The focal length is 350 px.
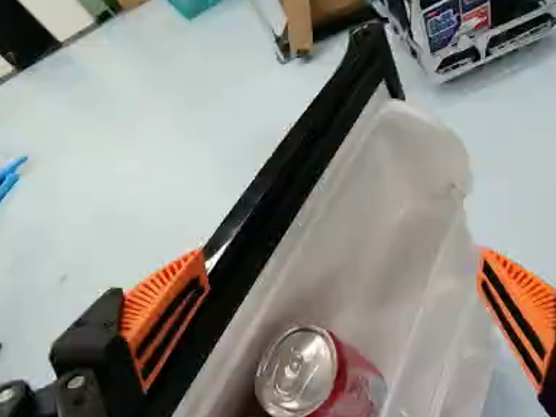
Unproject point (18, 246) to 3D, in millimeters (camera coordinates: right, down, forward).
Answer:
(-1487, 212, 2309)

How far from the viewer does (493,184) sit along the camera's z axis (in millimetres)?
996

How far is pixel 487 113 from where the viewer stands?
115.4 cm

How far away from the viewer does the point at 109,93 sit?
342.5 cm

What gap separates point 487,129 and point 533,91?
0.775ft

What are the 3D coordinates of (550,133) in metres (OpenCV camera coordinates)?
(0.891, -0.241, 0.984)

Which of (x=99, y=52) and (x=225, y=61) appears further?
(x=99, y=52)

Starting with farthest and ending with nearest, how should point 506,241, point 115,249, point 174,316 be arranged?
point 115,249 > point 506,241 > point 174,316

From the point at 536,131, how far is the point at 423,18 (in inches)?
21.94

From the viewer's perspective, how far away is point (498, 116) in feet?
3.683

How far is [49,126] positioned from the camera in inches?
141.67

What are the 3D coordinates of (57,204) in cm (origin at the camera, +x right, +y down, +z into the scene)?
(-135.1, -3.4, 242.2)

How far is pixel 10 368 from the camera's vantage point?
5.360 feet

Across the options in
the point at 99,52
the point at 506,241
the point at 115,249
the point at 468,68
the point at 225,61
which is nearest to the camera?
the point at 506,241

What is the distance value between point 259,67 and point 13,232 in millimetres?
1860

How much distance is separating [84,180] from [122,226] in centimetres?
78.1

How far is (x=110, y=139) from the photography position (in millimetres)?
2713

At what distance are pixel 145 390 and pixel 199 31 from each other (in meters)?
3.816

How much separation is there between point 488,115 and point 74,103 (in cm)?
385.3

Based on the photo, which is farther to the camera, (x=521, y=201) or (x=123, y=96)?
(x=123, y=96)

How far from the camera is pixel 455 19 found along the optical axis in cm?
111.8

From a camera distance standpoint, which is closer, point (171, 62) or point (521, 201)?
point (521, 201)

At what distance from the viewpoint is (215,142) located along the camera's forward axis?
198.4 centimetres
